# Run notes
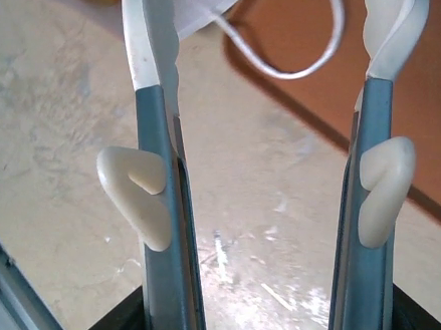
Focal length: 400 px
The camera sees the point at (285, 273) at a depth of 11 inches.
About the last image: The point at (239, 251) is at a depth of 11 inches.
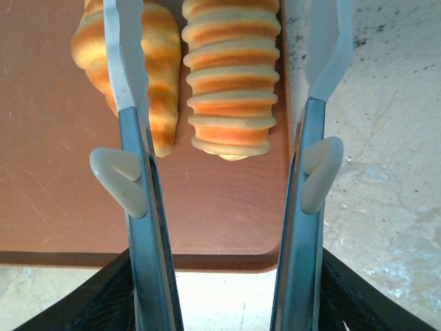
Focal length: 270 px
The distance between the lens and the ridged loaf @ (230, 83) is 7 inches.
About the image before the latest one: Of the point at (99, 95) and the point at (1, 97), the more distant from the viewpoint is the point at (1, 97).
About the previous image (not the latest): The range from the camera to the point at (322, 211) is 10 inches.
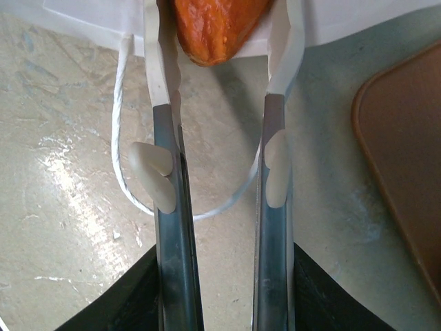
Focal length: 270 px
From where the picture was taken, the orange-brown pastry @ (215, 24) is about 4 inches away.
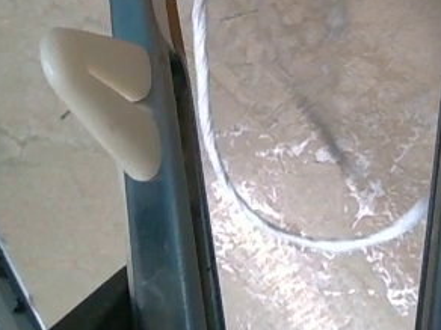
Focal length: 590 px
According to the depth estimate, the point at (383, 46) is 8 inches from the camera.
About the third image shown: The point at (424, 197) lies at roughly 8 inches from the camera.
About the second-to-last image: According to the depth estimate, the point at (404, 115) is 8 inches from the camera.
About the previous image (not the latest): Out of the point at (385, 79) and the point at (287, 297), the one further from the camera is the point at (385, 79).
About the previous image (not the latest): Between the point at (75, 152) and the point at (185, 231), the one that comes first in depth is the point at (185, 231).
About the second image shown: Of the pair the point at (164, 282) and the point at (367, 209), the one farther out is the point at (367, 209).
